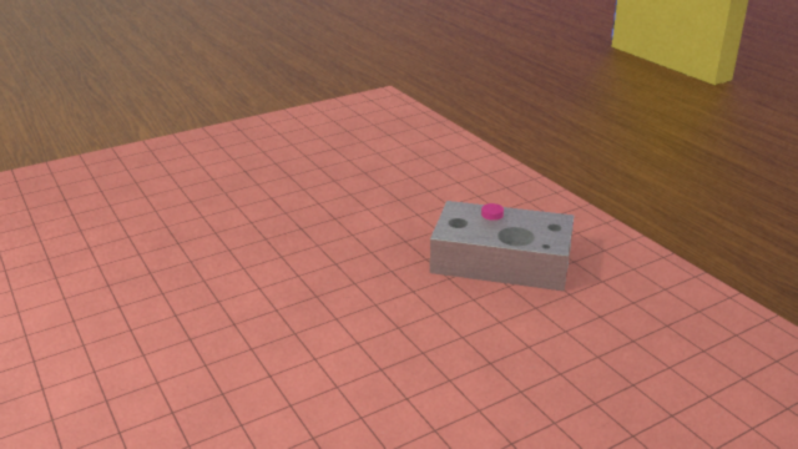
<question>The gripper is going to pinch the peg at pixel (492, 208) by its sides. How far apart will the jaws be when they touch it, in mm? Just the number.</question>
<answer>25</answer>
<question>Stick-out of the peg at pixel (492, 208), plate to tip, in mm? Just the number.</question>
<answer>8</answer>
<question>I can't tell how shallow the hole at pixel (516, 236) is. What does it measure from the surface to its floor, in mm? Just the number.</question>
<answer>18</answer>
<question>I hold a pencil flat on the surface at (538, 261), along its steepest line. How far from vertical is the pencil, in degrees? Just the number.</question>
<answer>0</answer>
